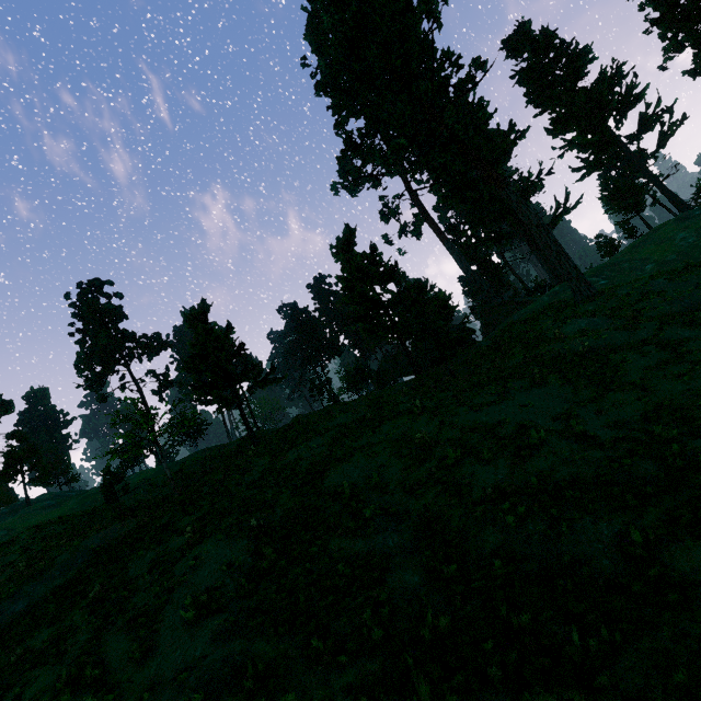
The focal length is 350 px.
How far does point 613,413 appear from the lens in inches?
541

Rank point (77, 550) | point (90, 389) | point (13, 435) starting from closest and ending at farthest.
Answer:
1. point (77, 550)
2. point (13, 435)
3. point (90, 389)

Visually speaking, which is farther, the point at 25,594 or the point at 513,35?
the point at 513,35

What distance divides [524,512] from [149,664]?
1012 centimetres

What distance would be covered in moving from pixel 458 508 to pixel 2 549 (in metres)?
32.7

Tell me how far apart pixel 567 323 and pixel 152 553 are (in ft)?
91.9

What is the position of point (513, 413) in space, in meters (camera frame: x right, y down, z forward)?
(6.83, 2.65, 14.73)

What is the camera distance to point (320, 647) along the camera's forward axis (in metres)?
6.94

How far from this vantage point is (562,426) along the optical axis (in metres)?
12.8

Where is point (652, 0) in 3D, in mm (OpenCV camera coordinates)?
(26138, -30312, 30359)

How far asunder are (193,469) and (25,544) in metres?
11.4

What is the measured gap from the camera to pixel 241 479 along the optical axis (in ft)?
59.3

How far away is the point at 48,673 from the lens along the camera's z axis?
32.0 feet

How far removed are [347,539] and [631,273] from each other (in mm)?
36573

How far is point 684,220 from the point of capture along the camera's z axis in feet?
117

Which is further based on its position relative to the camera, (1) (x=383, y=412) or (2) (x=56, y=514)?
(2) (x=56, y=514)

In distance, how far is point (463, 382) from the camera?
21.8 metres

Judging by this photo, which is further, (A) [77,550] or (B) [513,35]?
(B) [513,35]

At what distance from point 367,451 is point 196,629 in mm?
8524

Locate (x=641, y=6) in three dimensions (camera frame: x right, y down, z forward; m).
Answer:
(26.36, -31.22, 31.77)

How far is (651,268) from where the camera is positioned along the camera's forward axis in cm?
3102

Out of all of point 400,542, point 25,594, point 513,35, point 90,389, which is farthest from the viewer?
point 513,35

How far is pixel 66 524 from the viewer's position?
86.5ft
